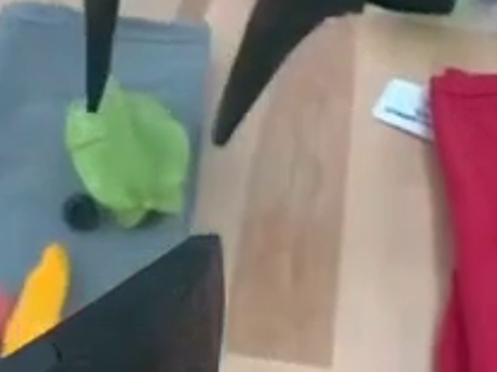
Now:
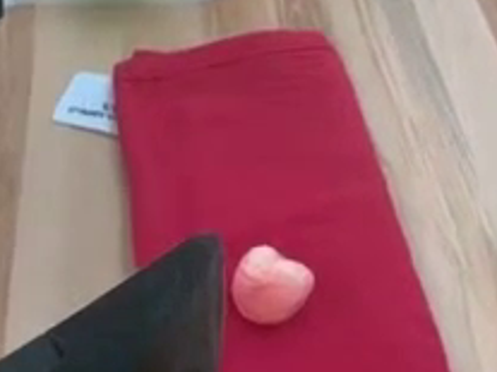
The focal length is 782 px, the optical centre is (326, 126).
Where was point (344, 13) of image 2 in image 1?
out of view
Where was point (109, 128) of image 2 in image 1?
[422, 132]
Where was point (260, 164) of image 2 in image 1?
out of view
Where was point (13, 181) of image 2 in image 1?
[340, 162]
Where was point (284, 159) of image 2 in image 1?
out of view
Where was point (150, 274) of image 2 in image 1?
on the gripper
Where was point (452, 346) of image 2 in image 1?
out of view
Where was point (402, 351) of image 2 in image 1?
out of view
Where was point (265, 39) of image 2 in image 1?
out of view
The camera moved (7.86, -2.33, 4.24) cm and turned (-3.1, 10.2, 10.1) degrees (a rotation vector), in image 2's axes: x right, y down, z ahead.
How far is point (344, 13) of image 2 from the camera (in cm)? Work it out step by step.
Match in image 1: out of view, so can't triangulate
Depth ≈ 46.7 cm
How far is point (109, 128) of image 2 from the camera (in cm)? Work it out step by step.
Match in image 1: (422, 132)
Lens distortion: small
With the camera's turn undone = (422, 132) rotated by (3.1, -10.2, -10.1) degrees = (279, 85)
Parallax in x = 279 - 109 = 170 px
Pixels from centre = 279 - 326 = -47 px
Depth = (focal length * move right - pixels from centre * move ahead) / parallax = (782 * 7.86 - (-47) * 4.24) / 170 = (6146.52 - (-199.28)) / 170 = 6345.8 / 170 = 37.3 cm
